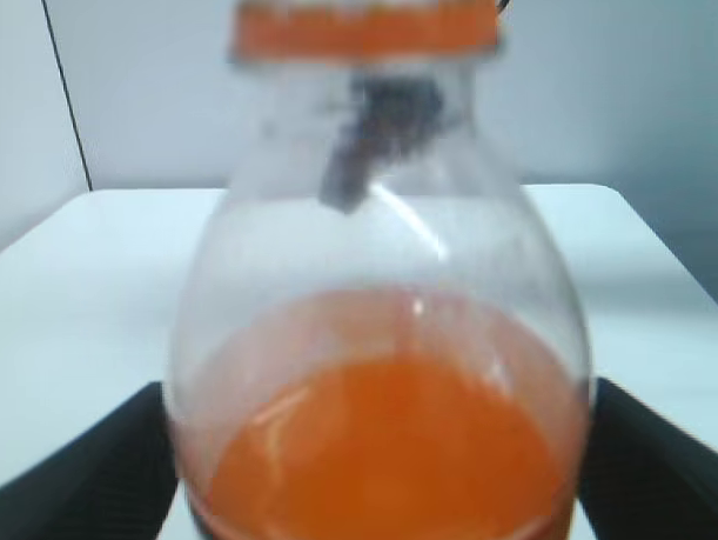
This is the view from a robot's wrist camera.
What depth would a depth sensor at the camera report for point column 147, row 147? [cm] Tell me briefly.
Seen from the camera, point column 147, row 147 lies at a depth of 64.6cm.
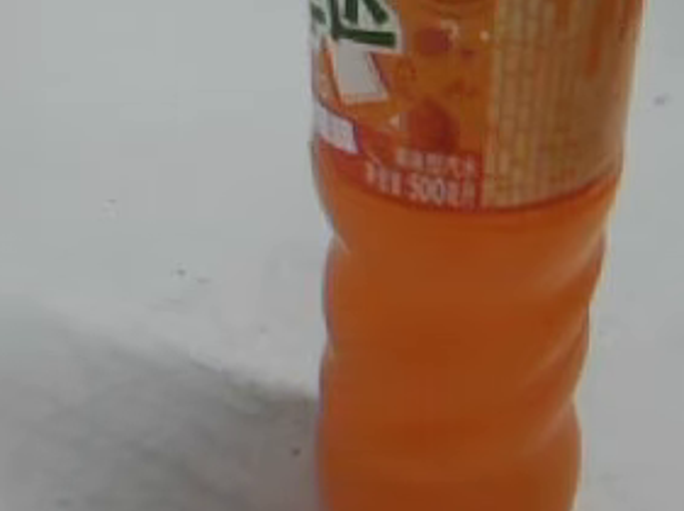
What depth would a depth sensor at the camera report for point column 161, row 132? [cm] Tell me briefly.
Seen from the camera, point column 161, row 132 lies at a depth of 40.0cm.
